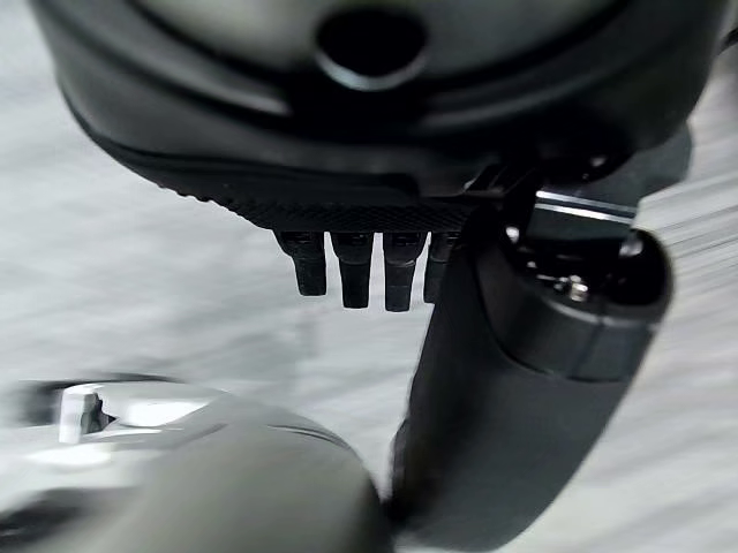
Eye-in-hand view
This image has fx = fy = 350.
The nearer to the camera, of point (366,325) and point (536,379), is point (536,379).
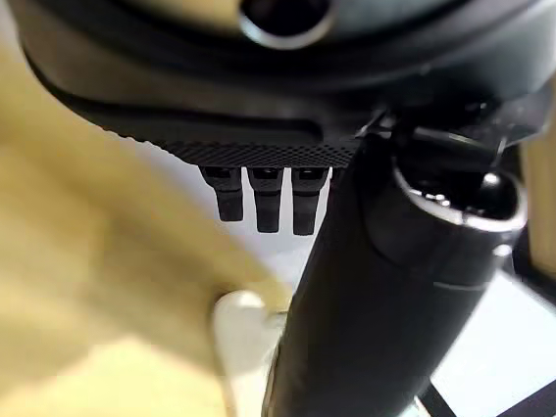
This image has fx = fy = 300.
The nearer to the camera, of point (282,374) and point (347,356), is point (347,356).
